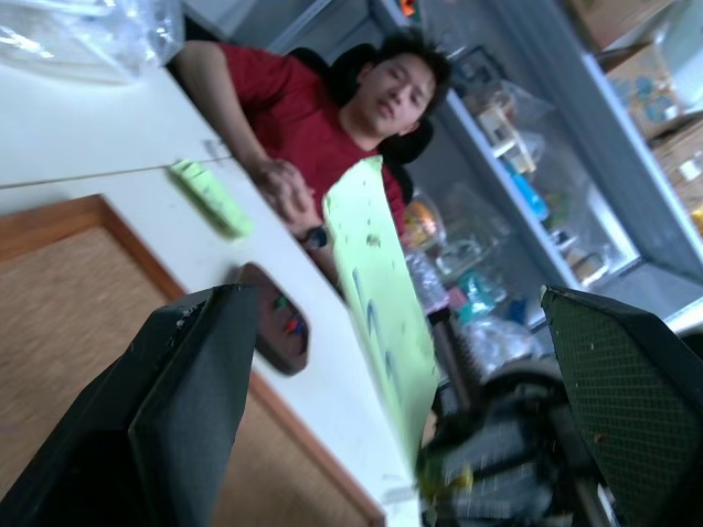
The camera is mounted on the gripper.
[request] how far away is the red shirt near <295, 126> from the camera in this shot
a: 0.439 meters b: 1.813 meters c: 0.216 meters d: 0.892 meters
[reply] d
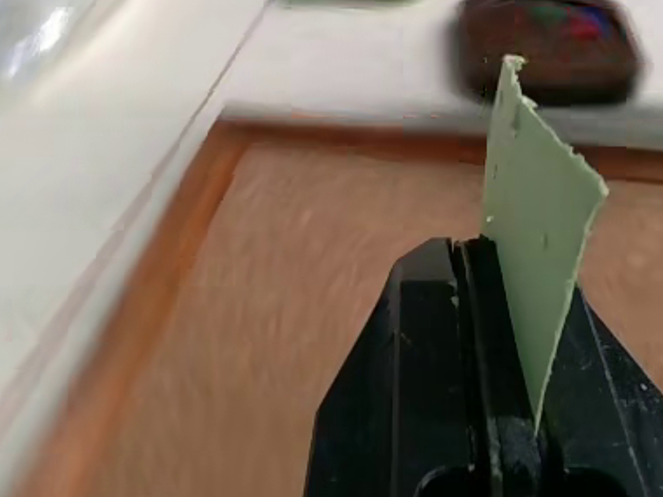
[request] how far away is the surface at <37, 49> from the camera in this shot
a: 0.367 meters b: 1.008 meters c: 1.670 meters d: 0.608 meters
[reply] a
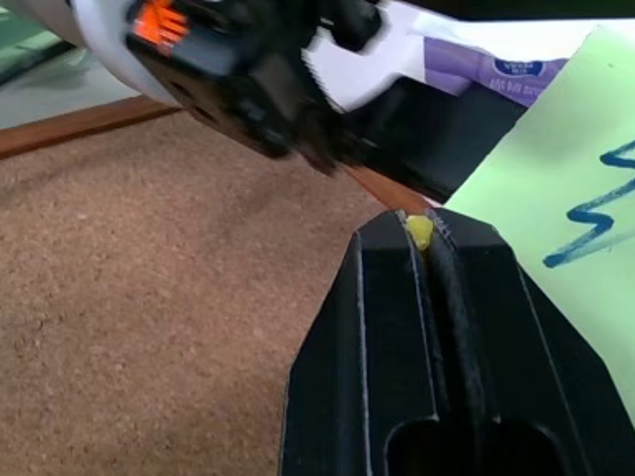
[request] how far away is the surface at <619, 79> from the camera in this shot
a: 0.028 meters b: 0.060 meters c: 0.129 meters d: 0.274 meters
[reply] c
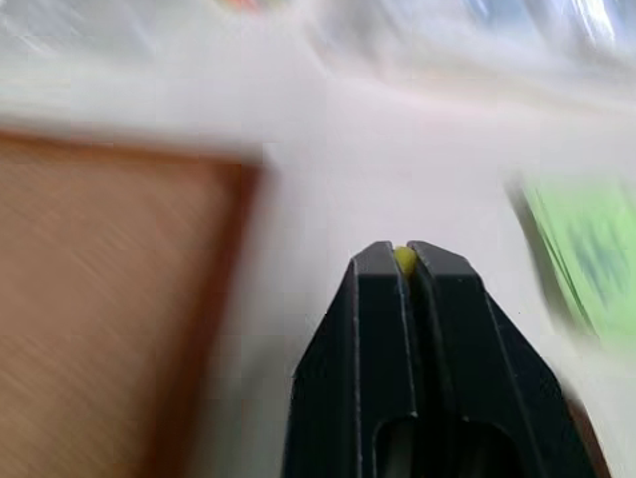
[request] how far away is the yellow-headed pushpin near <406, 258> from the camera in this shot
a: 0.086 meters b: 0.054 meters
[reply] a
